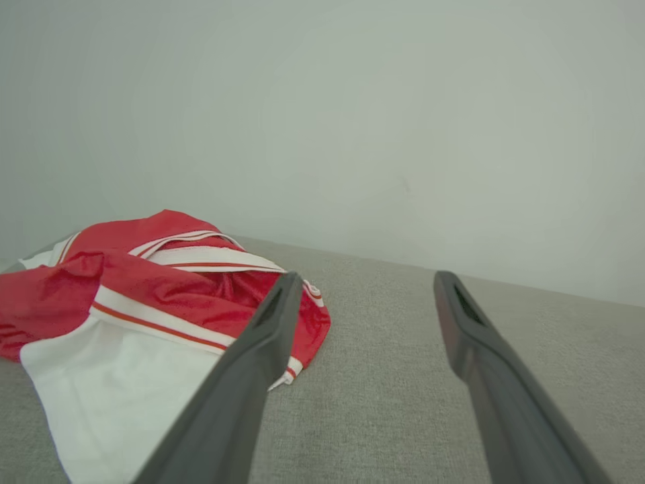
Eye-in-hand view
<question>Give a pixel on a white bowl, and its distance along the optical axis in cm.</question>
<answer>This photo doesn't show any white bowl.</answer>
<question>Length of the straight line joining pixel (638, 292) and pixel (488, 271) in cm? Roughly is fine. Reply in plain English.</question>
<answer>Around 40 cm, point to point.</answer>
